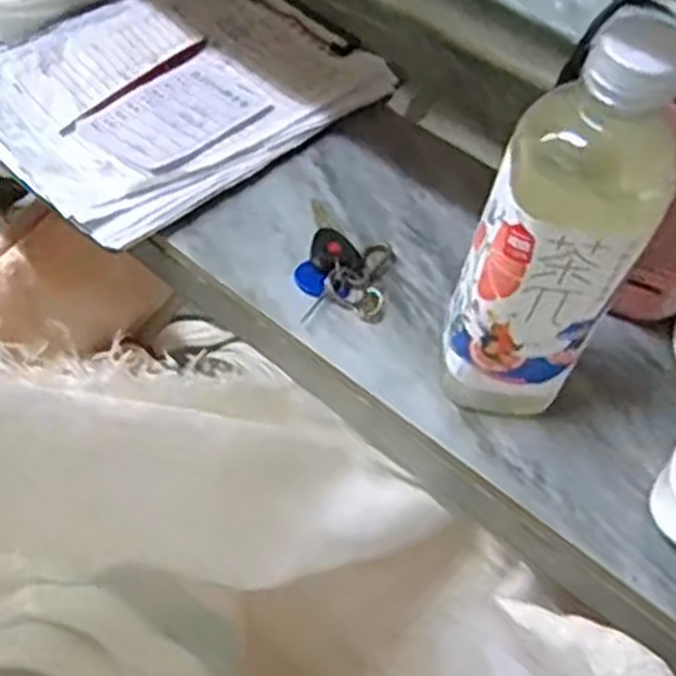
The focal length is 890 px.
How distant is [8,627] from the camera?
69.6cm

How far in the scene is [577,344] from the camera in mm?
525

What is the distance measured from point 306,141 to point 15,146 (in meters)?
0.218

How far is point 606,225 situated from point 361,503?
23.6 cm

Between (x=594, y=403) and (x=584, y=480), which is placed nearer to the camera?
(x=584, y=480)

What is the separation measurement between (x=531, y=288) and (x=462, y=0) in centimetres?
52.7

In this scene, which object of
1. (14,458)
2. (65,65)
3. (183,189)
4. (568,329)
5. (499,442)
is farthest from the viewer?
(65,65)

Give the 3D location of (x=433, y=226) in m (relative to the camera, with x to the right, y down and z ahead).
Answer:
(0.065, -0.077, 0.680)

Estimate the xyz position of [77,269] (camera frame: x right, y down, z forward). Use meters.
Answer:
(-0.348, -0.091, 1.170)

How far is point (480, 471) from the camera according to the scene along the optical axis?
0.563 m

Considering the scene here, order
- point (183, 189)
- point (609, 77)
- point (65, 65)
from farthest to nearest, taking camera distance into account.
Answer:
point (65, 65) > point (183, 189) > point (609, 77)

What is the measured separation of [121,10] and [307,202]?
0.842 feet

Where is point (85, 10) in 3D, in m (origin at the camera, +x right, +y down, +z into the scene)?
(-0.212, -0.271, 0.756)

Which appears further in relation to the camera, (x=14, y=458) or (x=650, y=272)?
(x=650, y=272)

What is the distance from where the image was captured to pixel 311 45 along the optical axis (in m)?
0.773

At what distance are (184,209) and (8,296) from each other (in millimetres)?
613

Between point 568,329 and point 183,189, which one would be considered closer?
point 568,329

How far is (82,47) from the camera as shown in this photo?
2.415 feet

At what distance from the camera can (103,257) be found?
1.180 metres

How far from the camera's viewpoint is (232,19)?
0.786 metres

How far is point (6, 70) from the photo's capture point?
691 millimetres

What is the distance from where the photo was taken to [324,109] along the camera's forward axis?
0.723 m

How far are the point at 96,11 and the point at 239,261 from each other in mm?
289
